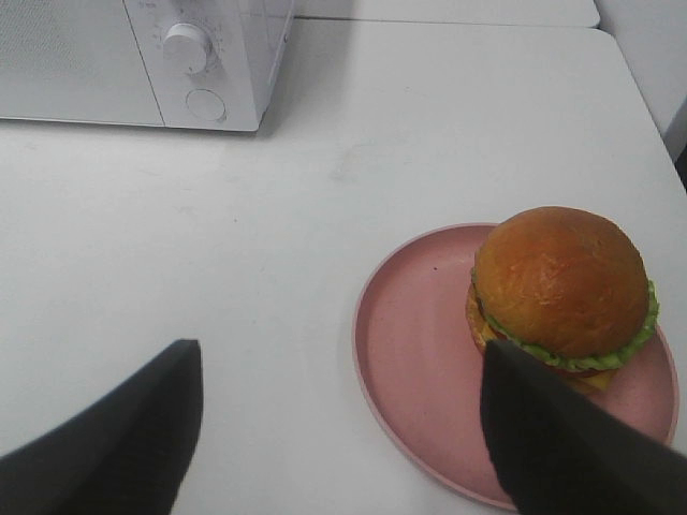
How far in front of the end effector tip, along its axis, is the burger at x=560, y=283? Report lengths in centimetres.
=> Roughly 14.8 centimetres ahead of the tips.
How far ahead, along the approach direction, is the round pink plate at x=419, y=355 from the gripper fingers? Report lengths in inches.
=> The round pink plate at x=419, y=355 is 8.6 inches ahead.
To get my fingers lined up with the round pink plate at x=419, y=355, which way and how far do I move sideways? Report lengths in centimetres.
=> About 5.7 centimetres to the right, I think.
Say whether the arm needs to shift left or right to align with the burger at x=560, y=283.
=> Right for the burger at x=560, y=283.
